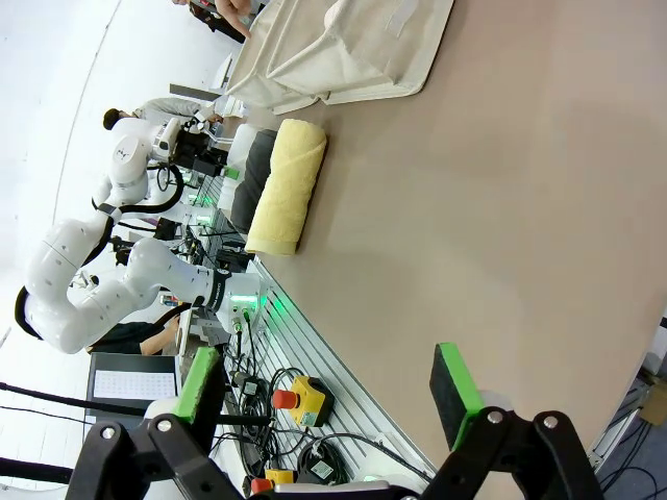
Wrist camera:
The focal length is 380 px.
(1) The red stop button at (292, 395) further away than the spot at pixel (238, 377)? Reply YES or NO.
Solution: NO
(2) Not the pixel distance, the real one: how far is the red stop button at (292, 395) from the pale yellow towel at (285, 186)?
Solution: Approx. 15.0 in
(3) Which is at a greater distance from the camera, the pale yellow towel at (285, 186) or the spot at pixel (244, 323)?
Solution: The spot at pixel (244, 323)
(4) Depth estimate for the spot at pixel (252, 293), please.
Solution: Approx. 42.9 in
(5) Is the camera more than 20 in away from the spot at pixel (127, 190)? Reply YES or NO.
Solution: YES
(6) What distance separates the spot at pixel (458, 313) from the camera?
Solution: Approx. 12.0 in
